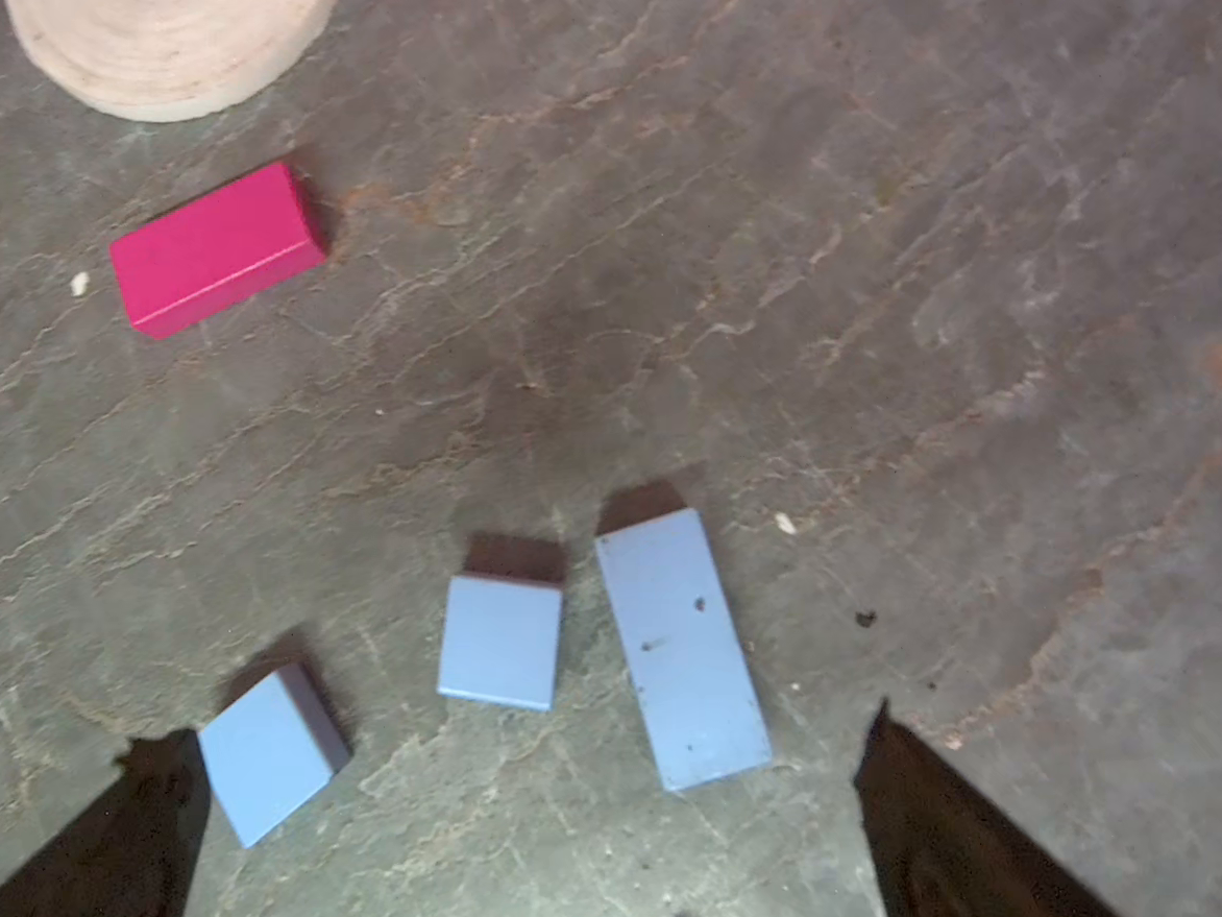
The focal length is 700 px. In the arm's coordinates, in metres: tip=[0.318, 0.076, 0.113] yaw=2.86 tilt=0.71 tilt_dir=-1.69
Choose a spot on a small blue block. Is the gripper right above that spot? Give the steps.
Small blue block: pixel (496, 643)
Where the gripper would land: (579, 665)
Gap right in the picture: about -0.021 m
Gap up in the picture: about 0.007 m
Picture right, in the arm's axes = (cos(yaw), sin(yaw)) = (cos(2.86), sin(2.86)) = (-0.961, 0.278)
Picture up, in the arm's axes = (-sin(yaw), cos(yaw)) = (-0.278, -0.961)
Move = gap right * picture right + gap up * picture up = -0.021 * (-0.961, 0.278) + 0.007 * (-0.278, -0.961) = (0.018, -0.013) m
New position = tip + move = (0.318, 0.076) + (0.018, -0.013) = (0.336, 0.063) m
Length of the move = sqrt(0.018^2 + (-0.013)^2) = 0.022 m
Lined up (within 0.02 m)? 0.022 >= 0.02, so no
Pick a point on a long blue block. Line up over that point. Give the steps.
Long blue block: pixel (682, 647)
Where the gripper would land: (579, 665)
Gap right in the picture: about 0.026 m
Gap up in the picture: about 0.007 m
Picture right, in the arm's axes = (cos(yaw), sin(yaw)) = (cos(2.86), sin(2.86)) = (-0.961, 0.278)
Picture up, in the arm's axes = (-sin(yaw), cos(yaw)) = (-0.278, -0.961)
Move = gap right * picture right + gap up * picture up = 0.026 * (-0.961, 0.278) + 0.007 * (-0.278, -0.961) = (-0.027, 0.001) m
New position = tip + move = (0.318, 0.076) + (-0.027, 0.001) = (0.291, 0.077) m
Length of the move = sqrt((-0.027)^2 + 0.001^2) = 0.027 m
Already lined up (within 0.02 m)? 0.027 >= 0.02, so no
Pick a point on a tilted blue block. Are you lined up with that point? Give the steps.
Tilted blue block: pixel (275, 755)
Where the gripper would land: (579, 665)
Gap right in the picture: about -0.078 m
Gap up in the picture: about -0.021 m
Picture right, in the arm's axes = (cos(yaw), sin(yaw)) = (cos(2.86), sin(2.86)) = (-0.961, 0.278)
Picture up, in the arm's axes = (-sin(yaw), cos(yaw)) = (-0.278, -0.961)
Move = gap right * picture right + gap up * picture up = -0.078 * (-0.961, 0.278) + (-0.021) * (-0.278, -0.961) = (0.081, -0.002) m
New position = tip + move = (0.318, 0.076) + (0.081, -0.002) = (0.399, 0.074) m
Length of the move = sqrt(0.081^2 + (-0.002)^2) = 0.081 m
Lined up (within 0.02 m)? 0.081 >= 0.02, so no
